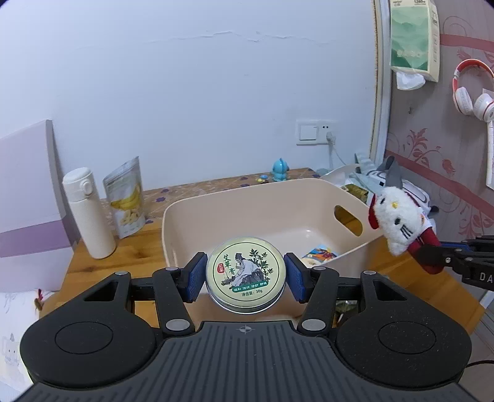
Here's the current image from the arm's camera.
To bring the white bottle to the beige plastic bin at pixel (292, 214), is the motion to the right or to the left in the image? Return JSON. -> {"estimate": "right"}
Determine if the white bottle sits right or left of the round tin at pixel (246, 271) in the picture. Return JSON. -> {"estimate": "left"}
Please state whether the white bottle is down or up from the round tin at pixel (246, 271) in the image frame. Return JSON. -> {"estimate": "up"}
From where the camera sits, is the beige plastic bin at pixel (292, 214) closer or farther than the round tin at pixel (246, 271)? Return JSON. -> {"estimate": "farther"}
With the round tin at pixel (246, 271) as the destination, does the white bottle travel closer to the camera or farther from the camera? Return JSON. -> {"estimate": "closer"}
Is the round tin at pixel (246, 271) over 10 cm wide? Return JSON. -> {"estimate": false}
